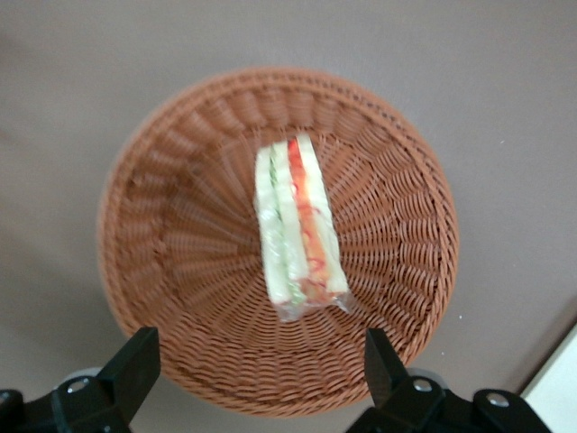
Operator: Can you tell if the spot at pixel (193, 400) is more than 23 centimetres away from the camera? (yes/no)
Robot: Yes.
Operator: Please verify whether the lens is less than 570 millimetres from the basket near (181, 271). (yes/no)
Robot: Yes.
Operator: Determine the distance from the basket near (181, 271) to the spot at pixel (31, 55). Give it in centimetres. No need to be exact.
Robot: 23 centimetres.
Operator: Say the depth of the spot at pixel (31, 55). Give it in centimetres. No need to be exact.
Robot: 31 centimetres.
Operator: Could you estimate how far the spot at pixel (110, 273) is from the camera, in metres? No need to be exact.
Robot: 0.29 metres.
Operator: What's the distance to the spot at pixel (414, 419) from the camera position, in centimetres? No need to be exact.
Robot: 9 centimetres.
